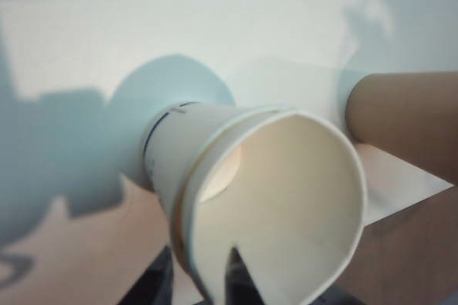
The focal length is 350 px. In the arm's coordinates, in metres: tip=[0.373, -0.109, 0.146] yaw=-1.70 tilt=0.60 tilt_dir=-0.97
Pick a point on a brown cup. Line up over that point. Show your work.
Brown cup: at (416, 115)
Going straight down, the gripper lands at: (183, 239)
Gap right in the image ≈ 0.153 m
Gap up in the image ≈ 0.031 m
Image right, in the arm's axes = (cos(yaw), sin(yaw)) = (cos(-1.70), sin(-1.70)) = (-0.129, -0.992)
Image up, in the arm's axes = (-sin(yaw), cos(yaw)) = (0.992, -0.129)
Move = gap right × image right + gap up × image up = 0.153 × (-0.129, -0.992) + 0.031 × (0.992, -0.129) = (0.011, -0.156) m
Goal = tip + move = (0.373, -0.109) + (0.011, -0.156) = (0.384, -0.265) m
Length of the move = √(0.011² + (-0.156)²) = 0.156 m
Lined up already (within 0.02 m)? 0.156 ≥ 0.02, so no
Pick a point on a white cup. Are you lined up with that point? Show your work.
White cup: at (263, 181)
Going straight down, the gripper lands at: (183, 239)
Gap right in the image ≈ 0.069 m
Gap up in the image ≈ -0.007 m (measured parallel to the ground, though from here the point appears above the landing spot)
Image right, in the arm's axes = (cos(yaw), sin(yaw)) = (cos(-1.70), sin(-1.70)) = (-0.129, -0.992)
Image up, in the arm's axes = (-sin(yaw), cos(yaw)) = (0.992, -0.129)
Move = gap right × image right + gap up × image up = 0.069 × (-0.129, -0.992) + (-0.007) × (0.992, -0.129) = (-0.016, -0.068) m
Goal = tip + move = (0.373, -0.109) + (-0.016, -0.068) = (0.357, -0.177) m
Length of the move = √((-0.016)² + (-0.068)²) = 0.070 m
Lined up (within 0.02 m)? 0.070 ≥ 0.02, so no
